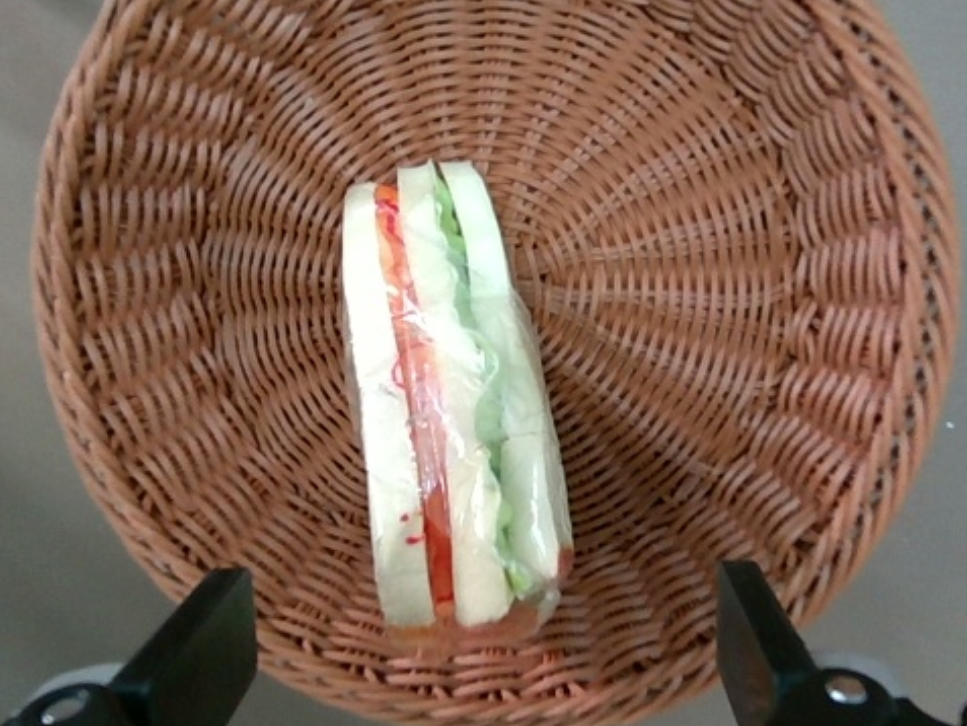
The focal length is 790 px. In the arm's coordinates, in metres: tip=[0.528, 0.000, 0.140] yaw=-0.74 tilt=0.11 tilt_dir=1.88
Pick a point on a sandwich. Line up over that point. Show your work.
Sandwich: pixel (447, 416)
Spot straight below the gripper: (503, 480)
Error right in the image ≈ -0.016 m
Error up in the image ≈ 0.013 m
Image right, in the arm's axes = (cos(yaw), sin(yaw)) = (cos(-0.74), sin(-0.74)) = (0.738, -0.674)
Image up, in the arm's axes = (-sin(yaw), cos(yaw)) = (0.674, 0.738)
Move = error right × image right + error up × image up = -0.016 × (0.738, -0.674) + 0.013 × (0.674, 0.738) = (-0.003, 0.020) m
Goal = tip + move = (0.528, 0.000) + (-0.003, 0.020) = (0.525, 0.020) m
Distance to move = √((-0.003)² + 0.020²) = 0.02022 m
Lined up to begin with (within 0.02 m)? 0.02022 ≥ 0.02, so no
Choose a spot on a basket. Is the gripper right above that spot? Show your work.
Basket: pixel (736, 195)
Spot straight below the gripper: (503, 480)
Error right in the image ≈ 0.071 m
Error up in the image ≈ 0.070 m
Image right, in the arm's axes = (cos(yaw), sin(yaw)) = (cos(-0.74), sin(-0.74)) = (0.738, -0.674)
Image up, in the arm's axes = (-sin(yaw), cos(yaw)) = (0.674, 0.738)
Move = error right × image right + error up × image up = 0.071 × (0.738, -0.674) + 0.070 × (0.674, 0.738) = (0.100, 0.004) m
Goal = tip + move = (0.528, 0.000) + (0.100, 0.004) = (0.628, 0.004) m
Distance to move = √(0.100² + 0.004²) = 0.100 m
Lined up (within 0.02 m)? 0.100 ≥ 0.02, so no
